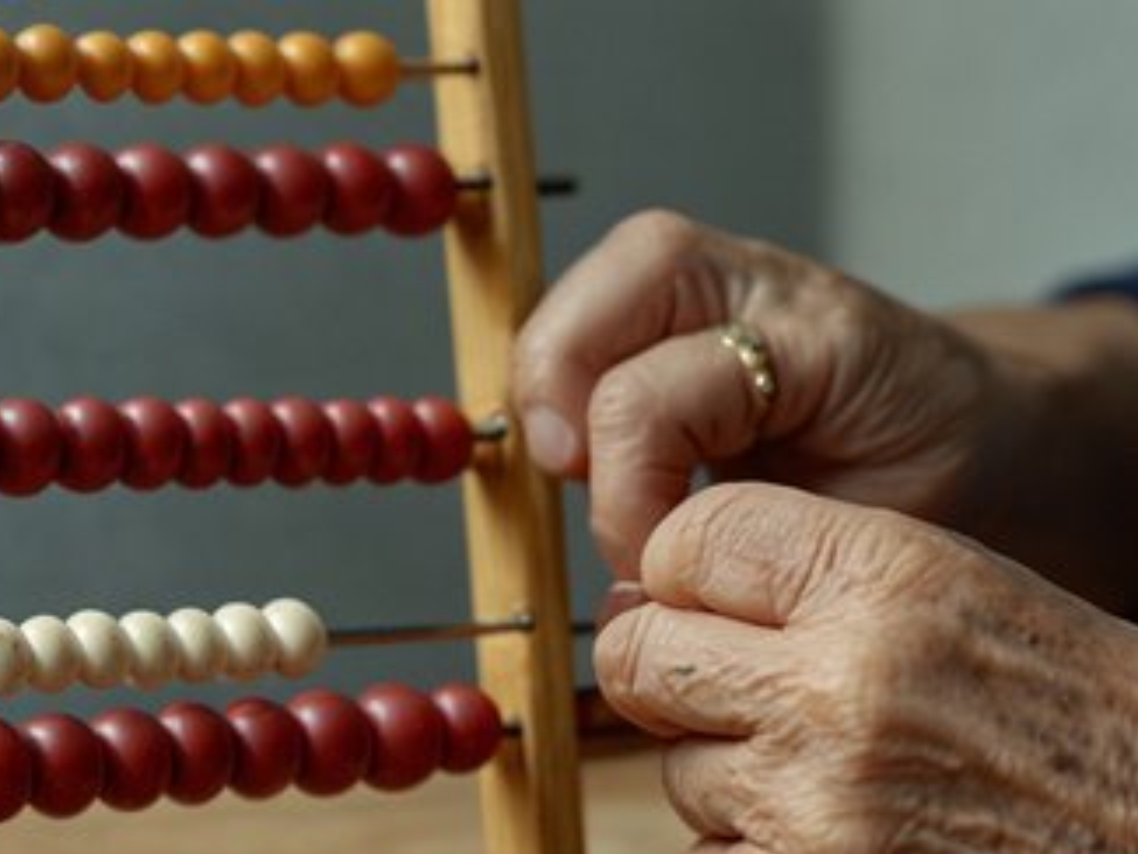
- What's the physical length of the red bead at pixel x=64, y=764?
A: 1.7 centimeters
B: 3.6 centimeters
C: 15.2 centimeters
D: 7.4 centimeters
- A
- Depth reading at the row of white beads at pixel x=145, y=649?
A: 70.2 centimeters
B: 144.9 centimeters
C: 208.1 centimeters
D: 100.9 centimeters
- A
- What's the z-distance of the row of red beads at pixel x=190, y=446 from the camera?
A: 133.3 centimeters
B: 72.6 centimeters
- B
